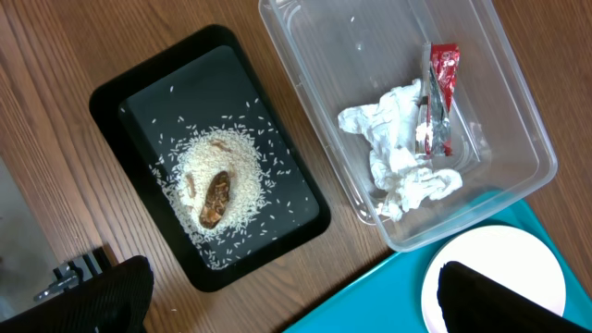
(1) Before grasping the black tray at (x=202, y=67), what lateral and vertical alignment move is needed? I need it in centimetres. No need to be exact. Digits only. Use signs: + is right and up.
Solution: [-12, 2]
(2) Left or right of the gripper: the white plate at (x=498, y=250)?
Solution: right
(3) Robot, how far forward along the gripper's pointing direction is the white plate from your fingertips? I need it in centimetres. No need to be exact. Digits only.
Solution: 23
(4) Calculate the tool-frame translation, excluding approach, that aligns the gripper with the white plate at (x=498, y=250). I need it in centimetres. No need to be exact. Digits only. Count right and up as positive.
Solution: [27, -20]
